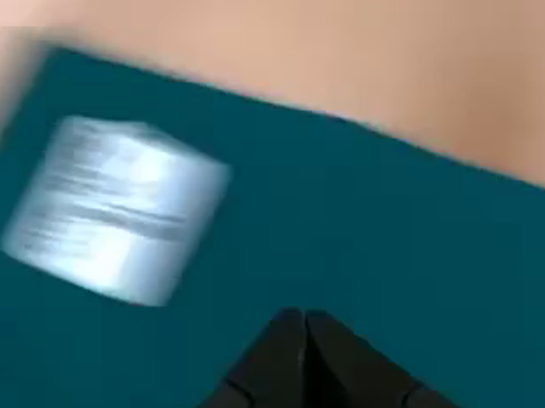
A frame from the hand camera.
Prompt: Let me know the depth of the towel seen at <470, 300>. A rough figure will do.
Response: about 18 centimeters

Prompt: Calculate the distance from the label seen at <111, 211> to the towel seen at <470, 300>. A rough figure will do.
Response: about 12 centimeters

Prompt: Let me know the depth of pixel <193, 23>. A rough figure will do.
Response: about 21 centimeters

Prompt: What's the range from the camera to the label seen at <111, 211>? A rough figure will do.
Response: about 18 centimeters

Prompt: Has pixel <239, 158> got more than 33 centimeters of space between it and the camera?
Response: no

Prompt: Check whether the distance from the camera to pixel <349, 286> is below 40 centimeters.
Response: yes

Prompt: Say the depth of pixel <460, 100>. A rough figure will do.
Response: about 21 centimeters

